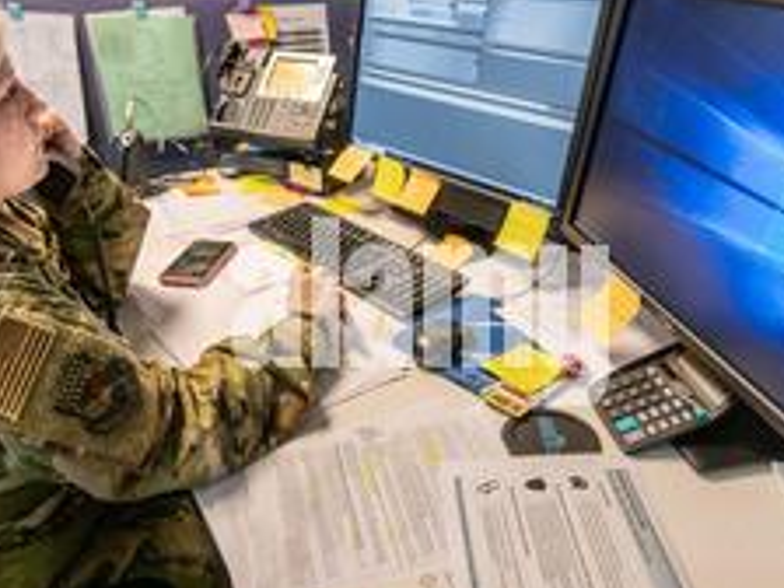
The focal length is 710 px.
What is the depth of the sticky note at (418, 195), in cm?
124.1
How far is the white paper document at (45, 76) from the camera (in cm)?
147.4
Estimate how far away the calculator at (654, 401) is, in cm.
80.9
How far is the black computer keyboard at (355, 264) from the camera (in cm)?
114.2
